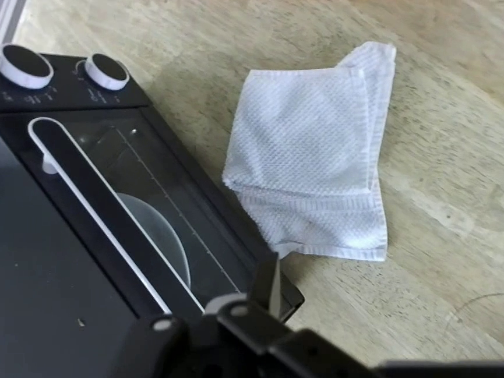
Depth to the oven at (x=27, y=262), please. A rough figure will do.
34 cm.
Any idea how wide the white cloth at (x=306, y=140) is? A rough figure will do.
17 cm.
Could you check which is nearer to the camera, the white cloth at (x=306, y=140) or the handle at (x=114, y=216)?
The handle.
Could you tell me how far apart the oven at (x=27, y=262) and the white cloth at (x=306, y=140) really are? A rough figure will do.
27 cm.
